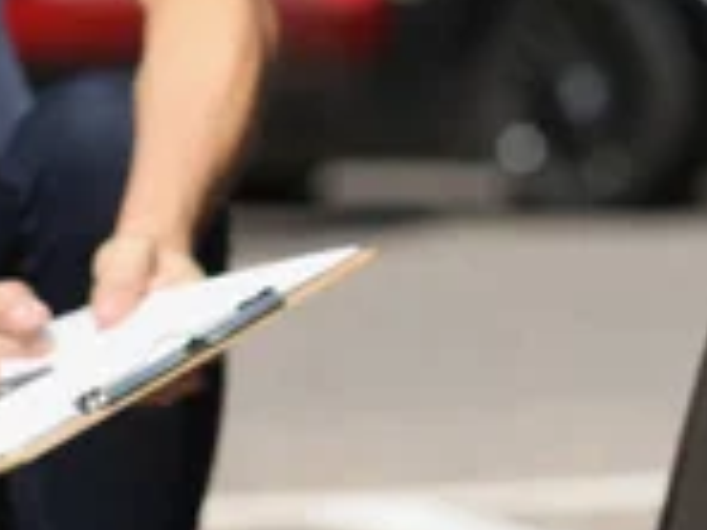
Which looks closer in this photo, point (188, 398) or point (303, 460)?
point (188, 398)

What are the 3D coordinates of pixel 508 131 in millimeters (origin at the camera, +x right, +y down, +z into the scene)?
(376, -324, 13932)

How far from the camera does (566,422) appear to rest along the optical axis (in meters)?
8.70

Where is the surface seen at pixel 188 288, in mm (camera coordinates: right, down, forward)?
(-100, 15, 3501)

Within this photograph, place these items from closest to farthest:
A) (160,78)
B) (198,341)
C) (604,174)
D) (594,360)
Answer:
(198,341), (160,78), (594,360), (604,174)

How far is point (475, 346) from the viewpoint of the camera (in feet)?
33.3

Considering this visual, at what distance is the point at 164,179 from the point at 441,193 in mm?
11978

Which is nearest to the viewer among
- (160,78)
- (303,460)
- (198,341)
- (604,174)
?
(198,341)

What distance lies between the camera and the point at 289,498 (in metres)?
7.61

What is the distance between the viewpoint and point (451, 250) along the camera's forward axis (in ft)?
41.9

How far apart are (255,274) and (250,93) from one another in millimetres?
590

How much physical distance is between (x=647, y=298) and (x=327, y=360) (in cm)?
148

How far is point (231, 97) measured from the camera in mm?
3855

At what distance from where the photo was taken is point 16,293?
340 cm

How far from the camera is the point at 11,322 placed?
133 inches

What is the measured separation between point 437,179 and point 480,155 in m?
2.54

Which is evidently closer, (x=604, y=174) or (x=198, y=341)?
(x=198, y=341)

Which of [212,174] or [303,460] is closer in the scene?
[212,174]

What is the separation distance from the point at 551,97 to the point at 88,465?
10.1m

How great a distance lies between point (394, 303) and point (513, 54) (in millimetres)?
2781

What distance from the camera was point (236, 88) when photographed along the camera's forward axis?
386 centimetres

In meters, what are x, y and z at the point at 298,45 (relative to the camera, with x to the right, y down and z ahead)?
(-0.12, -0.50, 13.00)

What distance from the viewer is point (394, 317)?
1085 cm
